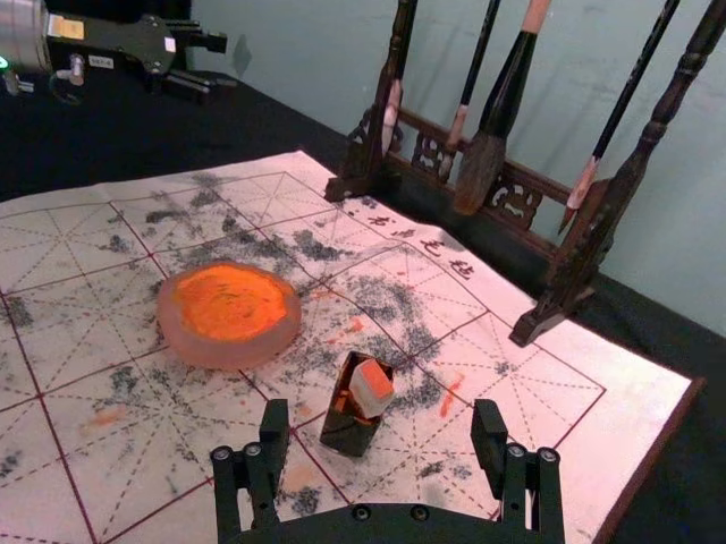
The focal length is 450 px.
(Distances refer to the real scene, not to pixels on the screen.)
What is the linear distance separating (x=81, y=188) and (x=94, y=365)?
238 millimetres

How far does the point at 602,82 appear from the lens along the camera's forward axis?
1.331 feet

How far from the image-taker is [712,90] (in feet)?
1.155

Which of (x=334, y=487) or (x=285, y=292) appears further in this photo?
(x=285, y=292)

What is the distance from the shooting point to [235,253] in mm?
380

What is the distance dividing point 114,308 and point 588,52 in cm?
45.4

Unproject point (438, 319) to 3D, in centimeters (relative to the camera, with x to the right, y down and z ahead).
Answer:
(6.0, 3.6, 34.4)

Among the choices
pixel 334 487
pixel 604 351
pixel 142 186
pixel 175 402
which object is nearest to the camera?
pixel 334 487

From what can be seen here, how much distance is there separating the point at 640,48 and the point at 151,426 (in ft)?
1.532

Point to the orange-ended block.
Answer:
[371,389]

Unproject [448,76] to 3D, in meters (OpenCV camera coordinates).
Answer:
(0.104, -0.231, 0.524)

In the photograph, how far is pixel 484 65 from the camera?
48.5cm

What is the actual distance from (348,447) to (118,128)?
51.6 centimetres

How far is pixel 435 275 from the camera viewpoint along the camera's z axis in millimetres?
384

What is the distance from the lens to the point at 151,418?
0.240 meters

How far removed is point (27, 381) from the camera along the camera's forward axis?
0.815 feet

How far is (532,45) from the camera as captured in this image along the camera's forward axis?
0.310m

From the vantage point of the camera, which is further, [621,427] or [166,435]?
[621,427]
